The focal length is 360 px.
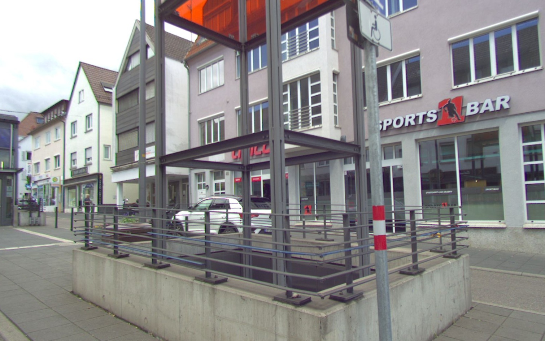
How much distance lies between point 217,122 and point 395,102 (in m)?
12.7

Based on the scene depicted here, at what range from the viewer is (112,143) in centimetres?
3168

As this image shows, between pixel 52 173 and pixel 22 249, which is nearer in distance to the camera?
pixel 22 249

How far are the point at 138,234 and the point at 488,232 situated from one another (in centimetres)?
966

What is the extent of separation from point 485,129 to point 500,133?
1.39 feet

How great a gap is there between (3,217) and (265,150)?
12246 millimetres

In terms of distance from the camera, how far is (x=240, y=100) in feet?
22.0

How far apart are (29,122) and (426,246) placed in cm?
7221

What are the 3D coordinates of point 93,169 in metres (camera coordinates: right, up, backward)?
(-15.18, 0.04, -31.14)

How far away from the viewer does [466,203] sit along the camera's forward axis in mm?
11033

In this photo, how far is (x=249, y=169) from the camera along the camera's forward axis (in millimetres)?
6533

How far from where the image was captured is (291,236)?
9705 mm

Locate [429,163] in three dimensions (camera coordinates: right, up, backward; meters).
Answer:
(6.98, 0.32, -15.72)

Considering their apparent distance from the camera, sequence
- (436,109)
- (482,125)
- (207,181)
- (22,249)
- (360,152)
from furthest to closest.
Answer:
(207,181)
(436,109)
(482,125)
(22,249)
(360,152)

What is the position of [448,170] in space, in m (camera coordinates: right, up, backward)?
(13.83, 0.00, -27.83)

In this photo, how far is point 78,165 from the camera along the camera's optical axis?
110 ft

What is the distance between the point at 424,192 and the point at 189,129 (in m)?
14.1

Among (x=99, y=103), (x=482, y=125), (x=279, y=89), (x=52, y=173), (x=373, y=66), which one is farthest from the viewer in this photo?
(x=52, y=173)

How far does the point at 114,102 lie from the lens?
28849 mm

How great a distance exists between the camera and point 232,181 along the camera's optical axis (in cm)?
1869

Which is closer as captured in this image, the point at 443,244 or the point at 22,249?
the point at 22,249

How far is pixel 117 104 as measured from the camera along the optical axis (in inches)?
1144

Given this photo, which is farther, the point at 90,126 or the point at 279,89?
the point at 90,126
